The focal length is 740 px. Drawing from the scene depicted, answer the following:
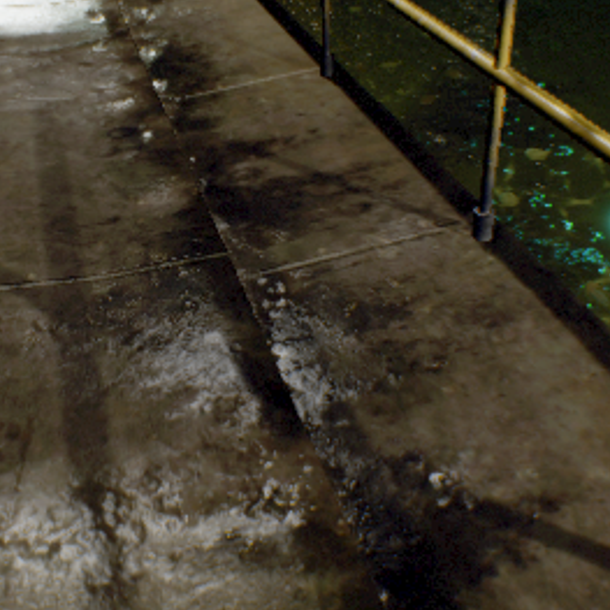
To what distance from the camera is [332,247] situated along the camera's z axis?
2387 mm

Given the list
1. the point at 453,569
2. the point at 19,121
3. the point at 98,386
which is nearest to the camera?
the point at 453,569

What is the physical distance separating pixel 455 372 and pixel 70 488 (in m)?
0.99

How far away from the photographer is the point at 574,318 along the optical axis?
84.5 inches

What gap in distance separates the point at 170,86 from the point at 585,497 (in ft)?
7.71

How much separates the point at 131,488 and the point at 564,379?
1076 mm

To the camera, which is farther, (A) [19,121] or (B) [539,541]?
(A) [19,121]

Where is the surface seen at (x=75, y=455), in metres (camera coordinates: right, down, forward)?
(-0.51, 0.33, 1.64)

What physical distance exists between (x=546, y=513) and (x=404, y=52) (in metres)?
12.5

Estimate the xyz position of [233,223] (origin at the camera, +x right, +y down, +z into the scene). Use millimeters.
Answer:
(-250, -279, 2489)

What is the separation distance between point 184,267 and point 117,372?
428mm

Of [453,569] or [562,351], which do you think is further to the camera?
[562,351]

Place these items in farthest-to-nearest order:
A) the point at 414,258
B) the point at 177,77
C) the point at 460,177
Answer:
1. the point at 460,177
2. the point at 177,77
3. the point at 414,258

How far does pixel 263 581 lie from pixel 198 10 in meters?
3.30

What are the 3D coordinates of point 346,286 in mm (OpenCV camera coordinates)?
(106, -67, 2253)

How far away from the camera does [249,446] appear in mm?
1710

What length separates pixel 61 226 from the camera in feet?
7.43

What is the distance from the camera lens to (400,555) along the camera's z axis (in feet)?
5.48

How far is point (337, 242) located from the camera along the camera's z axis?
2.40m

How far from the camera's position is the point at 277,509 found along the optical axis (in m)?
1.60

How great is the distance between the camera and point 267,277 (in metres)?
2.29

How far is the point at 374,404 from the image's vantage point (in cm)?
194
